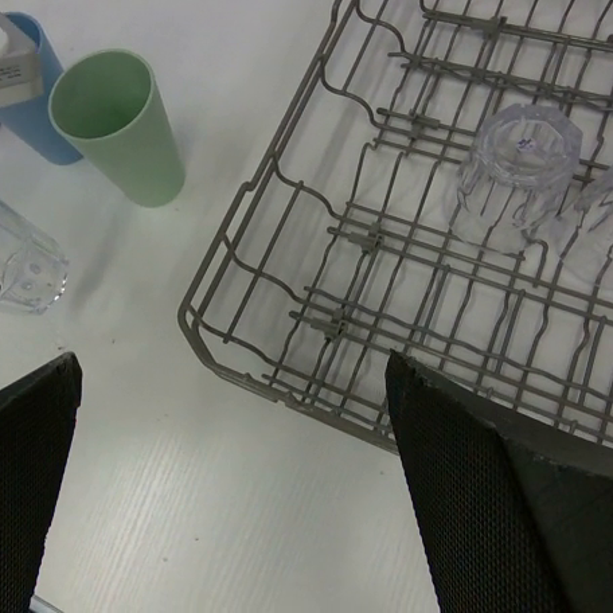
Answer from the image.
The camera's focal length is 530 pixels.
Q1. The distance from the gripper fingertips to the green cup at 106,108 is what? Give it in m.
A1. It measures 0.37 metres.

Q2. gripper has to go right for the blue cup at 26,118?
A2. Nope.

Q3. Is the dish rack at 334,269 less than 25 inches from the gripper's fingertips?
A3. Yep.

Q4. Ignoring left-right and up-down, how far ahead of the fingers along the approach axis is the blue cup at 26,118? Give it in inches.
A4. 13 inches from the fingertips.

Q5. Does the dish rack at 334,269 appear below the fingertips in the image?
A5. Nope.

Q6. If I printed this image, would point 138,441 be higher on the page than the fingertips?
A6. Nope.

